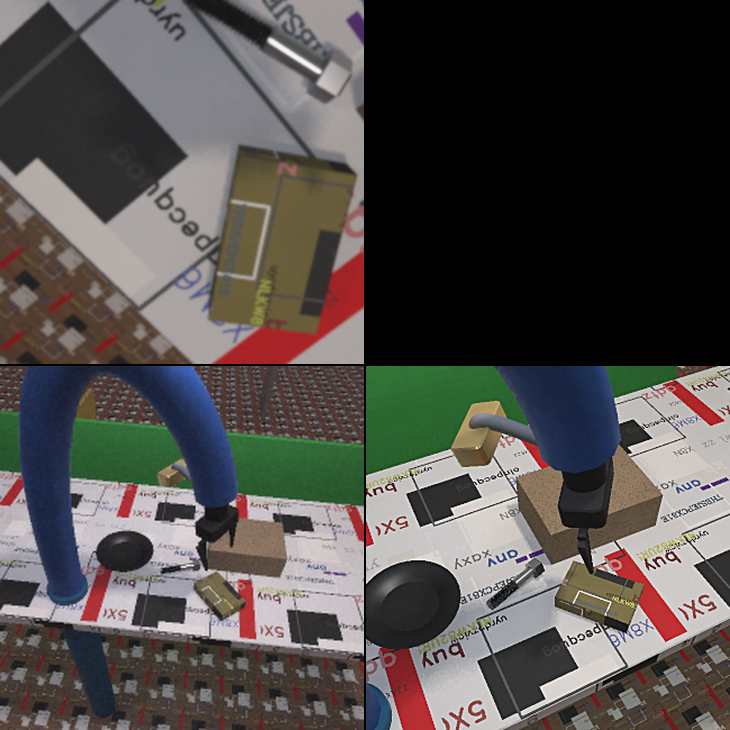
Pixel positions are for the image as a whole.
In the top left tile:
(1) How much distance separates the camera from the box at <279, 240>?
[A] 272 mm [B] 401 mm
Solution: [A] 272 mm
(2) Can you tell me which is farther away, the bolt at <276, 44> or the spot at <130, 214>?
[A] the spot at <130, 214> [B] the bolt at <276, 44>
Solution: [A] the spot at <130, 214>
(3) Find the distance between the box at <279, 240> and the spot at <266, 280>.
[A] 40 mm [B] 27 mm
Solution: [B] 27 mm
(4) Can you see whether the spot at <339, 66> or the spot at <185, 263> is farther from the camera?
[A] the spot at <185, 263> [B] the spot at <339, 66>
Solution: [A] the spot at <185, 263>
